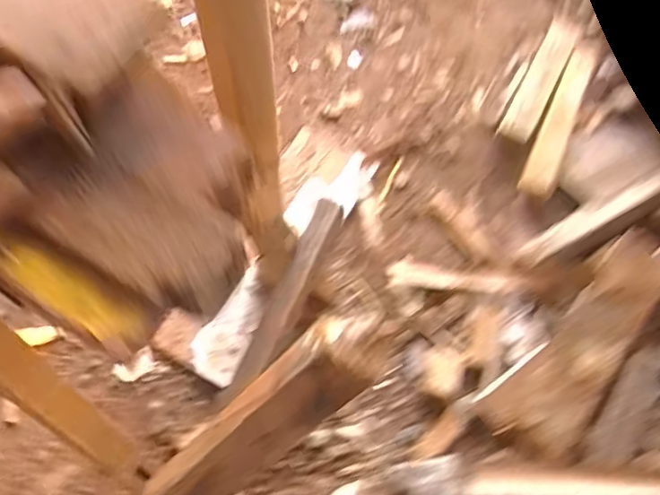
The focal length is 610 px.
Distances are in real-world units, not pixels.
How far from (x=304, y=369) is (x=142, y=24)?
0.891 feet

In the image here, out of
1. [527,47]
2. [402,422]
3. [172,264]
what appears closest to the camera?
[172,264]

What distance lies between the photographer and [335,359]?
45.4cm

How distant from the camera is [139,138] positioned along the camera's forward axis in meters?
0.275

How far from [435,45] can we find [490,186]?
13.68 inches

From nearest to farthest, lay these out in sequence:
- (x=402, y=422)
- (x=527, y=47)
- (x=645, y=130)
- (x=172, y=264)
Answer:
1. (x=172, y=264)
2. (x=402, y=422)
3. (x=645, y=130)
4. (x=527, y=47)

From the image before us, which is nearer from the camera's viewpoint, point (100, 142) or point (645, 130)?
point (100, 142)

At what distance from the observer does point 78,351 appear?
101.0 cm

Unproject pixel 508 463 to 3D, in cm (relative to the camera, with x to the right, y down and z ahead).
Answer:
(28.0, 33.7, 94.9)

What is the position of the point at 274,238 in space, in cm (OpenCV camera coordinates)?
(-6.7, -1.0, 73.8)

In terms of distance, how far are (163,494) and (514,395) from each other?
0.602 m

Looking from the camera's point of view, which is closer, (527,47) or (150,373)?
(150,373)

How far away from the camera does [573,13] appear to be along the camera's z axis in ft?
4.334

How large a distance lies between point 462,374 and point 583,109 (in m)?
0.588

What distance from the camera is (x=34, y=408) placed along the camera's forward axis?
0.424 metres

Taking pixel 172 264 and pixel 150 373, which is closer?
pixel 172 264

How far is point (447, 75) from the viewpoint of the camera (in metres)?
1.252

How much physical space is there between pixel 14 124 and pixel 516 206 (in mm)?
1020

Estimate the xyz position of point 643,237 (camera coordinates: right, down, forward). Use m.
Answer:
(0.533, -0.018, 1.033)

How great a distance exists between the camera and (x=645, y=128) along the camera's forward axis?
1159 millimetres

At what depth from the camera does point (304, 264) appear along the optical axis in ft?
2.483

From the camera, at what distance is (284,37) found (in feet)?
4.263

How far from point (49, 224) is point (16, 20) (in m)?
0.107
